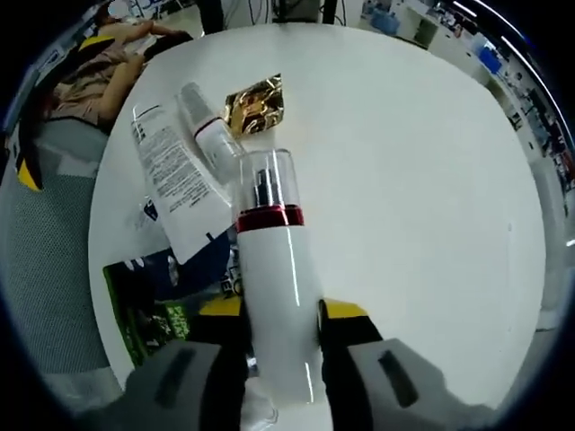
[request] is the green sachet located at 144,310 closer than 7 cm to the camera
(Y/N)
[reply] N
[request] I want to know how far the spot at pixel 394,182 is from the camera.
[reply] 14.1 cm
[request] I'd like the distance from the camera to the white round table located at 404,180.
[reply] 14.2 cm
